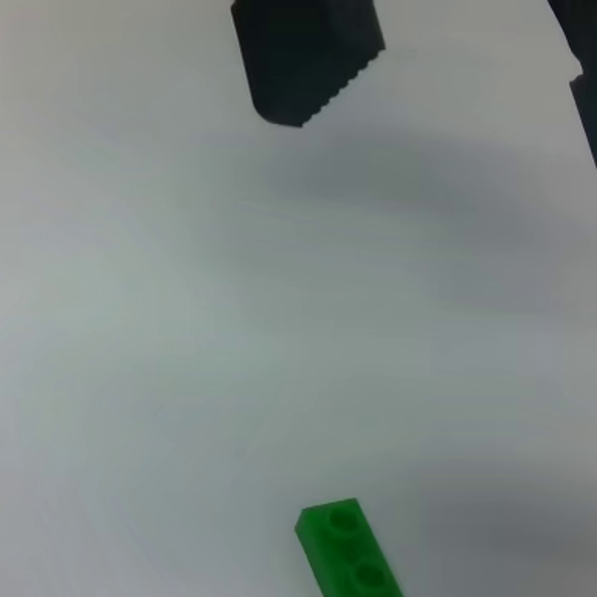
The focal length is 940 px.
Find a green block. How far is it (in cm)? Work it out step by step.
Pixel: (355, 580)
Edge pixels: (316, 578), (380, 550)
Size in pixels = sqrt((380 - 316)^2 + (578 - 550)^2) = 70 px
Physical size: about 1.8 cm
Distance from the camera = focal length * physical size / size in pixels = 940 * 1.8 / 70 = 24.2 cm
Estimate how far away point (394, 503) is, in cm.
25.1
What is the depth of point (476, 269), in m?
0.31
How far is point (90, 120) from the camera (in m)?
0.34
